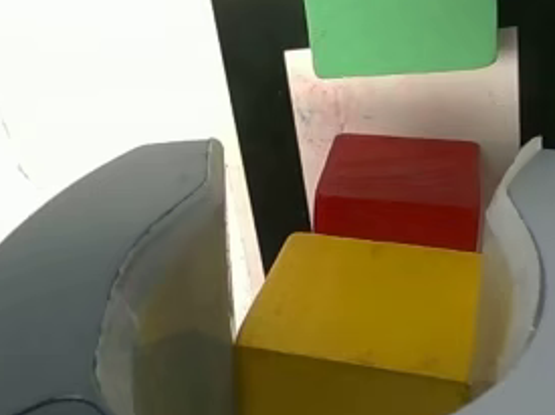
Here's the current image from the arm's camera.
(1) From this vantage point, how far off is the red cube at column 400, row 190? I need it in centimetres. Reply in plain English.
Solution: Close to 19.0 centimetres.
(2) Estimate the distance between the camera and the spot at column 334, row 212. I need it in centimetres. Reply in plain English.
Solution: Maybe 19.1 centimetres.
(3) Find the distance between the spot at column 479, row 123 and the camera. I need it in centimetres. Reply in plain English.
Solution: That's 21.9 centimetres.
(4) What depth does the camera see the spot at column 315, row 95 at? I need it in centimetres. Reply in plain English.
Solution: Estimated at 22.5 centimetres.
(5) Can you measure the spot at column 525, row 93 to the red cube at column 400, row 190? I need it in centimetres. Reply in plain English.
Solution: My estimate is 5.0 centimetres.
